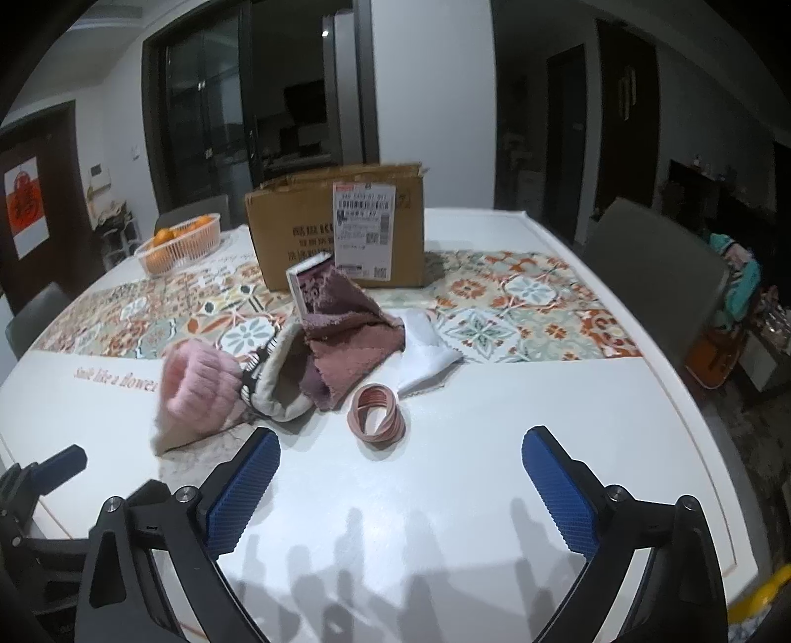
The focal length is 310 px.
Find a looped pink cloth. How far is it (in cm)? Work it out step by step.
Position in the image: (372, 396)
Edge pixels: (349, 425), (398, 406)
Apparent size = sqrt((398 - 349)**2 + (425 - 406)**2) = 53 px
Actual size ~ 3.9 cm
Depth = focal length * actual size / apparent size = 310 * 3.9 / 53 = 22.8 cm
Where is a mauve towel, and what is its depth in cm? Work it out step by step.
Position in the image: (350, 336)
Edge pixels: (300, 388), (373, 301)
Apparent size = sqrt((373 - 300)**2 + (388 - 301)**2) = 114 px
Actual size ~ 10.1 cm
Depth = focal length * actual size / apparent size = 310 * 10.1 / 114 = 27.5 cm
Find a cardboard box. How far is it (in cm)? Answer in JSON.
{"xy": [289, 213], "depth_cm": 33.8}
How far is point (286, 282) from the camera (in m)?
0.406
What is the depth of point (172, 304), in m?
0.428
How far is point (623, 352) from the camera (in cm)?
27.9
